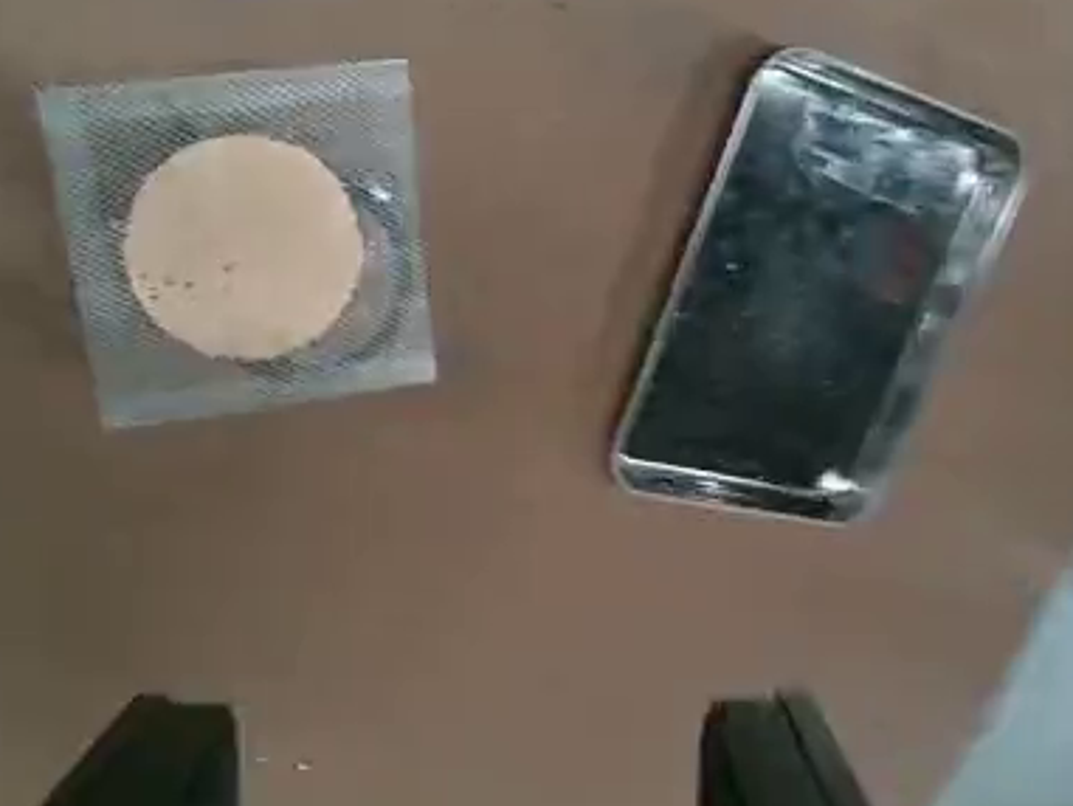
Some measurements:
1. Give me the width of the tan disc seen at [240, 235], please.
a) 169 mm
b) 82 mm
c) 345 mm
b)
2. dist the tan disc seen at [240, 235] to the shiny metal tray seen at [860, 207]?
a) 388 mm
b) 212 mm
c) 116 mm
a)
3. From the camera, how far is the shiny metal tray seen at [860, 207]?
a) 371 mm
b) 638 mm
b)
